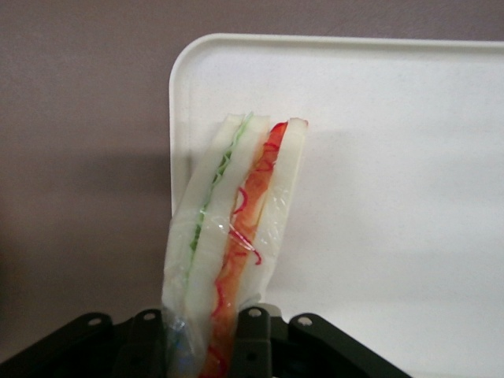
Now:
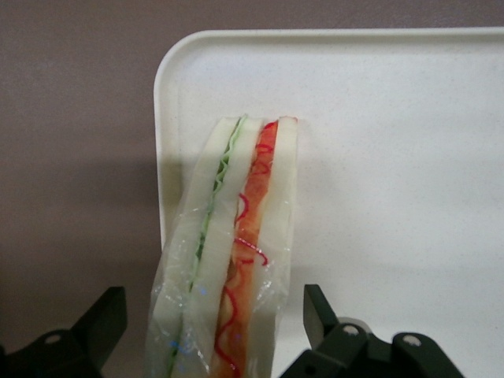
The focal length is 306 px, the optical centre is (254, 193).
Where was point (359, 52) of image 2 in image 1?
[347, 56]
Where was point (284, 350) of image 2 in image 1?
hidden
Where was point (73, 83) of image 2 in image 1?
[94, 74]
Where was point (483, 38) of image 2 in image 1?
[449, 49]
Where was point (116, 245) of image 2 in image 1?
[130, 220]
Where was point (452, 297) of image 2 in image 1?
[418, 266]
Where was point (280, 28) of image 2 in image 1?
[280, 33]
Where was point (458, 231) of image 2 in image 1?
[425, 210]
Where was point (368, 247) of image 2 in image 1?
[351, 223]
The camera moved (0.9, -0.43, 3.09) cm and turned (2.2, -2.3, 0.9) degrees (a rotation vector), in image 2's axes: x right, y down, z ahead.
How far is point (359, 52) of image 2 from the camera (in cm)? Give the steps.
In image 1: (347, 56)
Lens distortion: small
Corrected for the turn = (347, 56) rotated by (-2.2, 2.3, -0.9) degrees = (357, 67)
Disparity in y = 67 - 52 = 15 px
Pixels from centre = 67 - 193 = -126 px
Depth = (focal length * move down - pixels from centre * move ahead) / disparity = (306 * (-0.43) - (-126) * 3.09) / 15 = (-131.58 - (-389.34)) / 15 = 257.76 / 15 = 17.2 cm
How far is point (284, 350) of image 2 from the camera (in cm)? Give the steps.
In image 1: hidden, so can't triangulate
Estimated depth ≈ 21.9 cm
